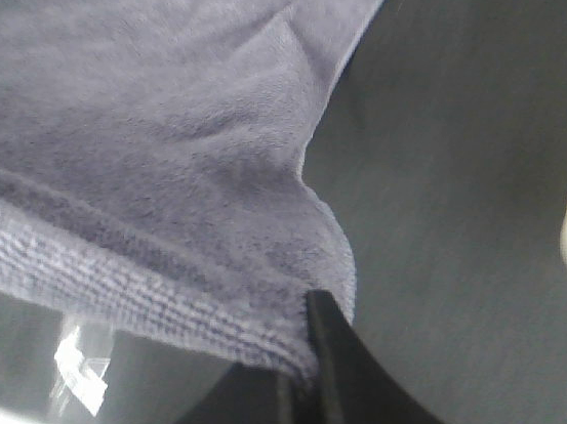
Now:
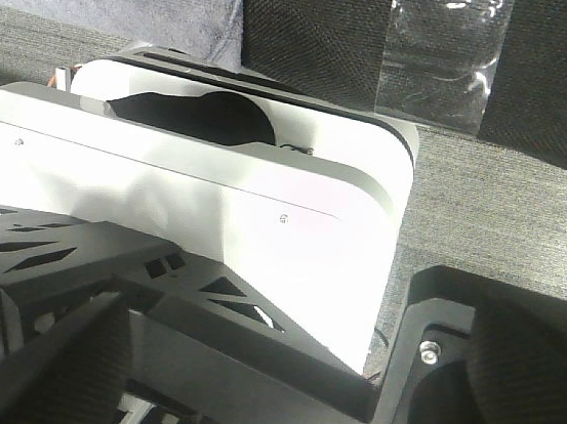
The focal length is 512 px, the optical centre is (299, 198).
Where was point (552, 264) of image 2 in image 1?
out of view
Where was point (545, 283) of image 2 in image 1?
out of view
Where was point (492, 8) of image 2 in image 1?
out of view
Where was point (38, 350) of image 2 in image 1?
on the gripper
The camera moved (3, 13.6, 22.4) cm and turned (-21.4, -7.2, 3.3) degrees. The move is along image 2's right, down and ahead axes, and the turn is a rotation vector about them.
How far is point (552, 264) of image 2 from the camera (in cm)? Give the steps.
Same point in image 1: out of view, so can't triangulate
Depth by eye ≈ 109.4 cm
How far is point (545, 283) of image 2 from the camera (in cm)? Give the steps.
Same point in image 1: out of view, so can't triangulate
Depth by eye ≈ 111.7 cm
